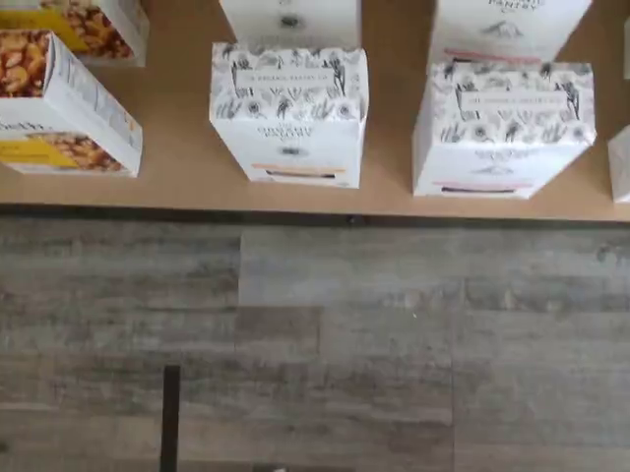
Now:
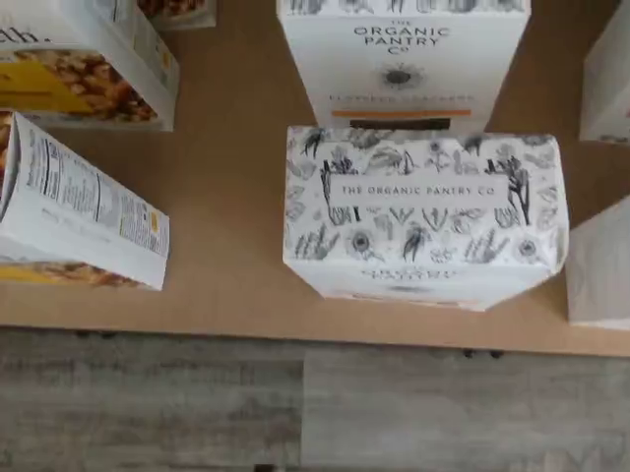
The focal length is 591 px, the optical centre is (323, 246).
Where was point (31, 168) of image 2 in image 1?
[60, 66]
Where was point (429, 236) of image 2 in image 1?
[291, 103]
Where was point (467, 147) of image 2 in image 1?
[313, 53]
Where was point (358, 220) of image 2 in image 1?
[252, 95]
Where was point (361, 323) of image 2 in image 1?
[276, 198]
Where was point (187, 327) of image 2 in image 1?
[155, 203]
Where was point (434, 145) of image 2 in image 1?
[295, 52]
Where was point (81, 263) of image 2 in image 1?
[85, 136]
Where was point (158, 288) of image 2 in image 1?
[134, 175]
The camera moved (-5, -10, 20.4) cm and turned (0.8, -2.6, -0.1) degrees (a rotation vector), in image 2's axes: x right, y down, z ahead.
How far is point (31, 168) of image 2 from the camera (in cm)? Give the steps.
In image 1: (60, 66)
Lens distortion: small
With the camera's turn undone = (60, 66) rotated by (-0.8, 2.6, 0.1) degrees = (93, 78)
Parallax in y = 78 − 168 = -90 px
Pixels from centre = 78 − 246 = -168 px
Depth = (focal length × move down − pixels from centre × move ahead) ÷ parallax = (591 × (-10) − (-168) × 20.4) ÷ (-90) = (-5910 − (-3427.2)) ÷ (-90) = -2482.8 ÷ (-90) = 27.6 cm
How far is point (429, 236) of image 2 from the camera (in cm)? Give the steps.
In image 1: (291, 103)
Lens distortion: small
With the camera's turn undone = (291, 103) rotated by (-0.8, 2.6, 0.1) degrees = (318, 112)
Parallax in y = 112 − 236 = -124 px
Pixels from centre = 112 − 246 = -134 px
Depth = (focal length × move down − pixels from centre × move ahead) ÷ parallax = (591 × (-10) − (-134) × 20.4) ÷ (-124) = (-5910 − (-2733.6)) ÷ (-124) = -3176.4 ÷ (-124) = 25.6 cm
